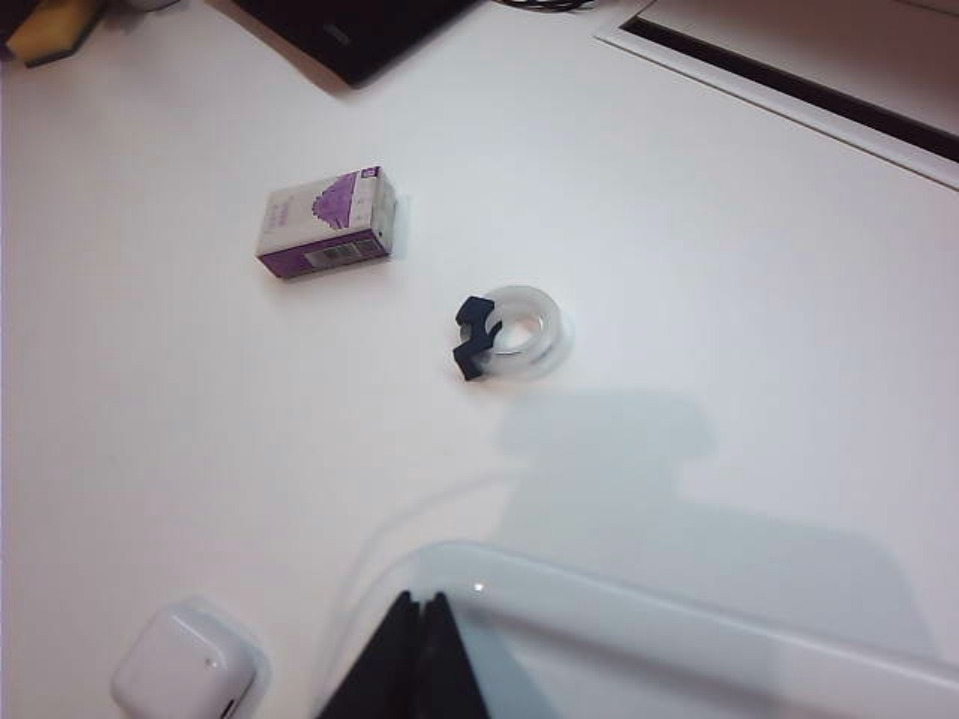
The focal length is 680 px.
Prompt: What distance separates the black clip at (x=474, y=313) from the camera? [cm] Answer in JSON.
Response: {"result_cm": 33.1}

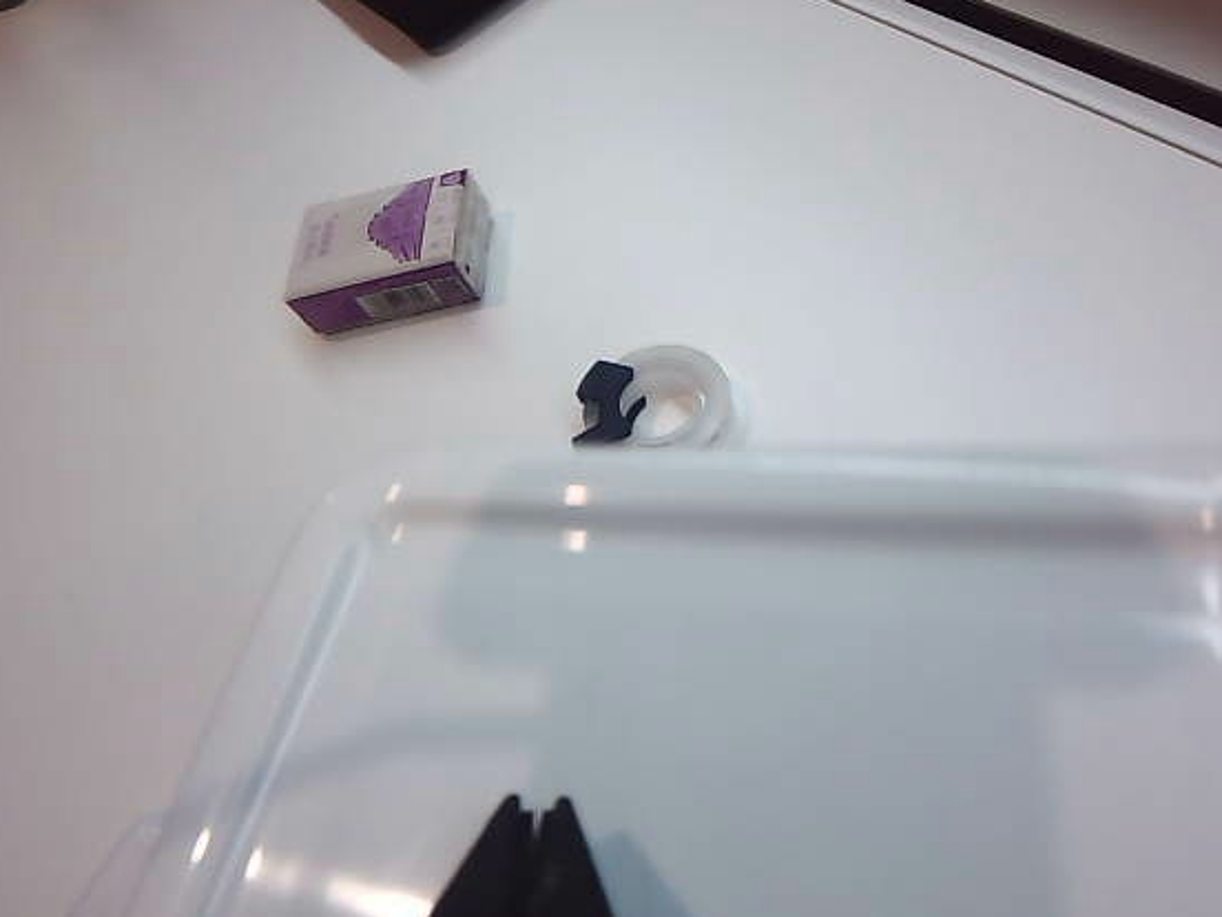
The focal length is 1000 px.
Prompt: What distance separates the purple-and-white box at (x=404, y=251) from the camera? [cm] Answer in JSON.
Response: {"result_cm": 39.0}

